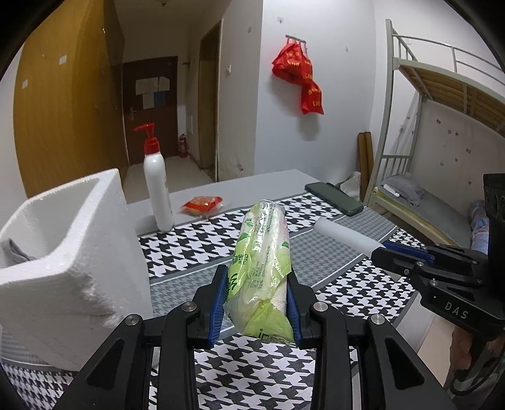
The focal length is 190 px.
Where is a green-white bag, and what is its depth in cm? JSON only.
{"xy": [260, 266], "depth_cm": 9.8}
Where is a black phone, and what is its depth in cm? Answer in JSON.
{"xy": [330, 194], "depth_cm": 49.0}
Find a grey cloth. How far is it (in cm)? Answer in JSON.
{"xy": [406, 187], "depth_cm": 122.1}
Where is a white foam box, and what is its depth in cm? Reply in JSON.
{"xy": [97, 244], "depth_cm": 10.0}
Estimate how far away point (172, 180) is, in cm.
249.8
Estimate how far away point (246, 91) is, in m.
1.259
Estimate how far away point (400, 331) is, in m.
0.176
